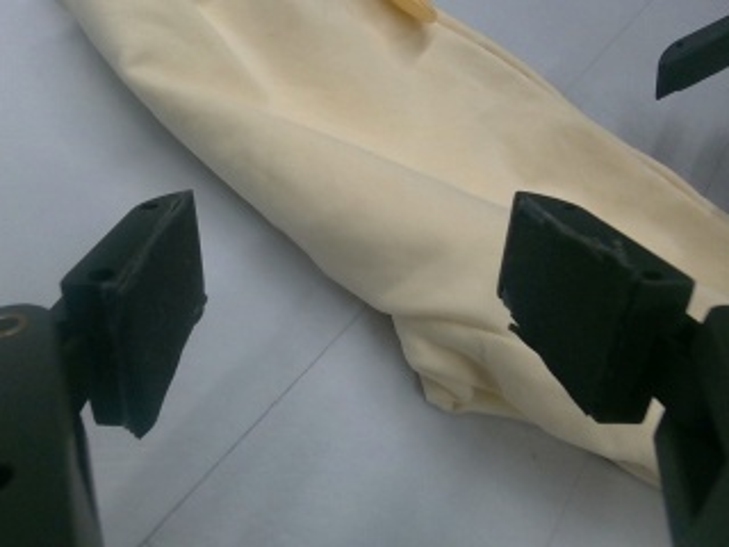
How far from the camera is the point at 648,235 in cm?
22.2

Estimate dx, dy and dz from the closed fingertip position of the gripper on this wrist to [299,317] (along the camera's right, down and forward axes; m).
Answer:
(-0.018, 0.020, 0.065)

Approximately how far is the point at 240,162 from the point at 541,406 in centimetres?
12.6

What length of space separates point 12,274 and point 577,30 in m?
0.354

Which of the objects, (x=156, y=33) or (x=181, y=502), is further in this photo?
(x=156, y=33)

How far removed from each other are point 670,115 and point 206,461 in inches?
13.01

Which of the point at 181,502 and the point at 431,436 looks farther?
the point at 431,436

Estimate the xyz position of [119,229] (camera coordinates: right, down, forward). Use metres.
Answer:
(-0.046, -0.008, 0.088)

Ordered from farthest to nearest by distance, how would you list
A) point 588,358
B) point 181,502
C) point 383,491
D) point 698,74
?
point 698,74, point 383,491, point 181,502, point 588,358

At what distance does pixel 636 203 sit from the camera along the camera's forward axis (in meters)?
0.221

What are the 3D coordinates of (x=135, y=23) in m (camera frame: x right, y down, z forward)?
(-0.081, -0.088, 0.167)

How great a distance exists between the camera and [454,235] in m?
0.166

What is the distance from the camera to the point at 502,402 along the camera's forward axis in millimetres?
176

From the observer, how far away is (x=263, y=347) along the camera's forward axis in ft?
0.533

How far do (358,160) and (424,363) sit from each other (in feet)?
0.235

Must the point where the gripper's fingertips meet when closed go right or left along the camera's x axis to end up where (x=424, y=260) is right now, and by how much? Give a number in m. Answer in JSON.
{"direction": "right", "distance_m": 0.025}

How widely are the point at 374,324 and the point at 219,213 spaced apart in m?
0.072

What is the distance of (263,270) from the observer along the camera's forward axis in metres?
0.177

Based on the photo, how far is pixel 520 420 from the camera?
0.590ft

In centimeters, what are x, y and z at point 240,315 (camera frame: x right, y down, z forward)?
(-4.3, 1.4, 16.5)

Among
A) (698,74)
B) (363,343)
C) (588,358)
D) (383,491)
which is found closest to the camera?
(588,358)

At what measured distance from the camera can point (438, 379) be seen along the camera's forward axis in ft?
0.560

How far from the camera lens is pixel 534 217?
0.329 feet

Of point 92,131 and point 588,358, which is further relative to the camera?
point 92,131

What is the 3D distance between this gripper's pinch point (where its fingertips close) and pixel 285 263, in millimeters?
78

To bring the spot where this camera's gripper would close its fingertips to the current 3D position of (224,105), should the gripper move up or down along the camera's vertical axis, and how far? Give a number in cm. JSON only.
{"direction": "up", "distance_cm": 5.2}

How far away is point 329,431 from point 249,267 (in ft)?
0.208
